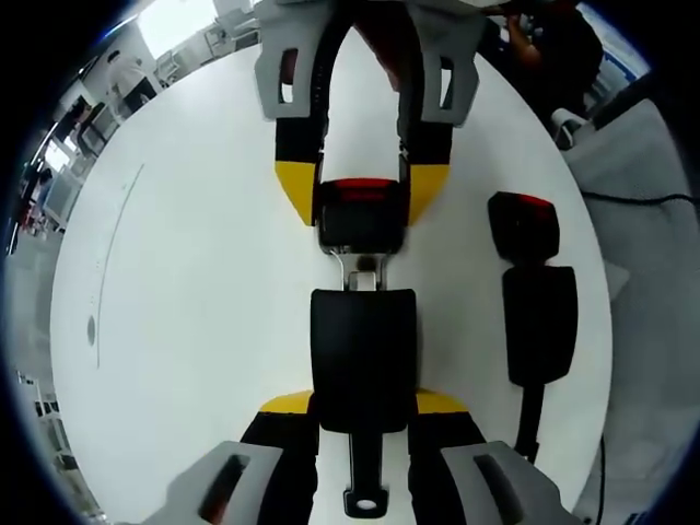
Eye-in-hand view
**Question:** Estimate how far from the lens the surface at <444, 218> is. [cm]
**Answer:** About 15.2 cm

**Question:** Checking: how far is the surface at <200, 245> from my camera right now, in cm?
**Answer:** About 15.5 cm

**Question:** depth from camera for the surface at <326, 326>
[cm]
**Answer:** About 10.7 cm

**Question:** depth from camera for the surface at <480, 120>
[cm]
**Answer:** About 18.0 cm

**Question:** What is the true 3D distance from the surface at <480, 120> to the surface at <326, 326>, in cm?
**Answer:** About 24.9 cm

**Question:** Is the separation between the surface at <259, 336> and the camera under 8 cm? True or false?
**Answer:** False

